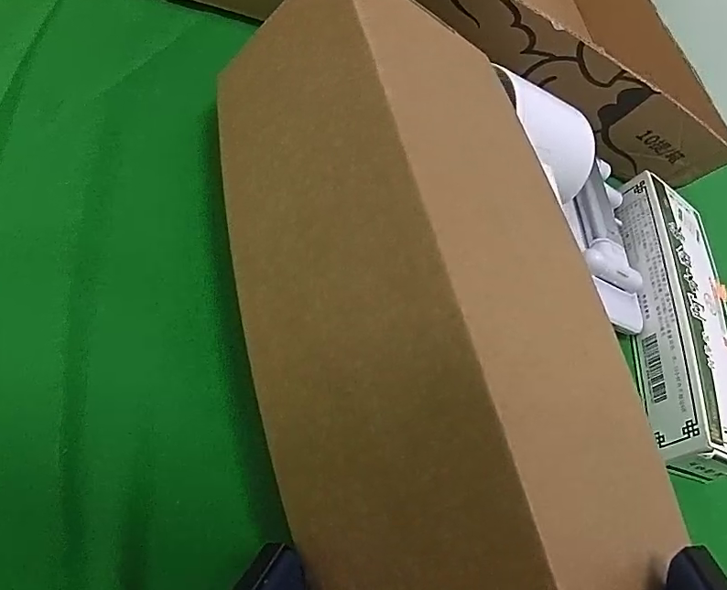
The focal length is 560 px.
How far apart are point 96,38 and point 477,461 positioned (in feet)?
0.669

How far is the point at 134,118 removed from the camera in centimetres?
18.0

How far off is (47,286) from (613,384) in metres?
0.152

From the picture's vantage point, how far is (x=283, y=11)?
161 millimetres

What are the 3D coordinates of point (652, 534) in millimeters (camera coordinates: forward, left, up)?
(101, -60, -50)

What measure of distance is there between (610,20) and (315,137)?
0.469 m

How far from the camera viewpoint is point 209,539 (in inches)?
5.26

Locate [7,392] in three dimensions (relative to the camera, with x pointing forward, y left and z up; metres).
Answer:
(0.124, 0.093, -0.019)

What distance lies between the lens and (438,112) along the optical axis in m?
0.135

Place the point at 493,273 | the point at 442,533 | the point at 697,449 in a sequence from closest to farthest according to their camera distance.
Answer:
1. the point at 442,533
2. the point at 493,273
3. the point at 697,449

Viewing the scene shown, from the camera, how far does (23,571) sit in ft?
0.352

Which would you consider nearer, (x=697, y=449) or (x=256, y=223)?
(x=256, y=223)

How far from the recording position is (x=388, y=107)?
0.119 m

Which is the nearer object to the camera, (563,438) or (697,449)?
(563,438)

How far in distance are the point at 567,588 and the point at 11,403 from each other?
133 millimetres

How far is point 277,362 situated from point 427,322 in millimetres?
44

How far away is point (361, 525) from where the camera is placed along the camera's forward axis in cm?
10.4

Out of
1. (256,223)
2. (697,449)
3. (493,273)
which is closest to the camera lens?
(493,273)

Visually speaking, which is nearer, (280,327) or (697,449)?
(280,327)

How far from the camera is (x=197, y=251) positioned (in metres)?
0.171

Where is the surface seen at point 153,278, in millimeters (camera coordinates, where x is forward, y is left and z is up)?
(160, 62, 7)

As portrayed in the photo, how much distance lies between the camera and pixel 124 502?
12.7 centimetres

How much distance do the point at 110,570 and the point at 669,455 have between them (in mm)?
249
